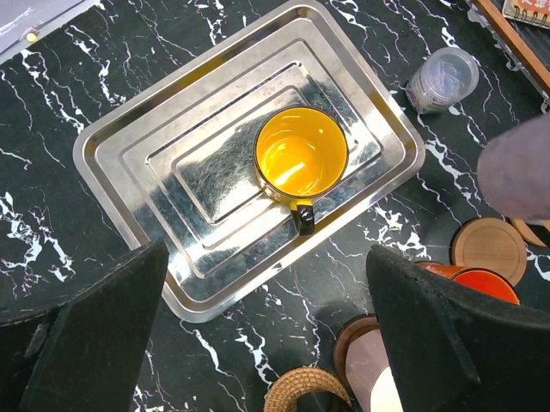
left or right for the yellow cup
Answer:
Right
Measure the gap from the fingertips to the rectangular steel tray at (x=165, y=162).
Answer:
Roughly 27.8 cm
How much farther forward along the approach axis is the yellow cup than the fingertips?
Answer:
Roughly 22.4 cm
